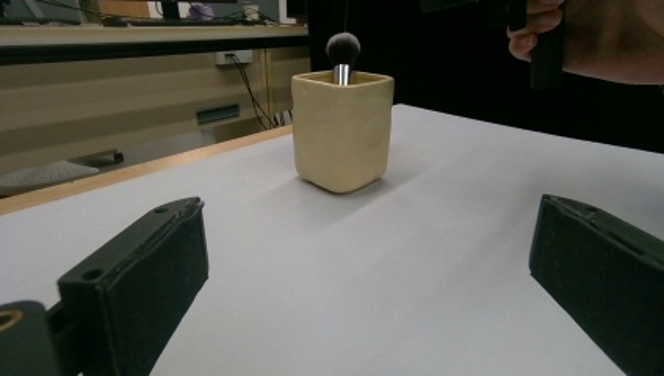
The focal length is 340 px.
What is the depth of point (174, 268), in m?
0.077
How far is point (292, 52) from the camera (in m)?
1.682
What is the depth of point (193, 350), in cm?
18.3
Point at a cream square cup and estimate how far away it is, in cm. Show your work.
Position in the image: (342, 113)
Endpoints: (342, 86), (342, 191)
Apparent size = 191 - 86 = 105 px
Actual size ≈ 10.1 cm
Depth = focal length · actual size / apparent size = 340 · 10.1 / 105 = 32.7 cm
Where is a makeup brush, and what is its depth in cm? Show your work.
Position in the image: (342, 49)
Endpoints: (333, 77), (348, 33)
Apparent size = √((348 - 333)² + (77 - 33)²) = 46 px
Actual size ≈ 4.9 cm
Depth = focal length · actual size / apparent size = 340 · 4.9 / 46 = 36.2 cm
